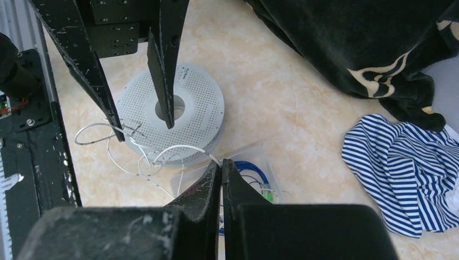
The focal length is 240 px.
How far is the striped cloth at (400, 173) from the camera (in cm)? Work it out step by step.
Real size ≈ 20.3 cm
Endpoints: (400, 122), (400, 233)
Size in the image = 233 − 122 = 111 px
Depth = focal length × real size ÷ size in the image = 240 × 20.3 ÷ 111 = 43.9 cm
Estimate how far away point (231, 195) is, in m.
0.088
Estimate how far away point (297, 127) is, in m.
0.489
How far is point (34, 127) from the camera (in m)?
0.476
